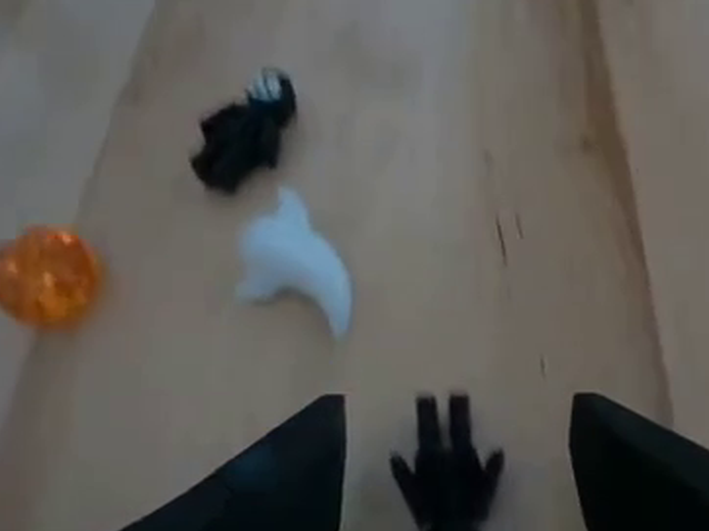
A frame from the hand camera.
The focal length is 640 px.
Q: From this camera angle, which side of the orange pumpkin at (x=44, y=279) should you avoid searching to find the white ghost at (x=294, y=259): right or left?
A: left
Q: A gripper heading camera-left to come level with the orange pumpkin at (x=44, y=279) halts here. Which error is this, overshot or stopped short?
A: stopped short
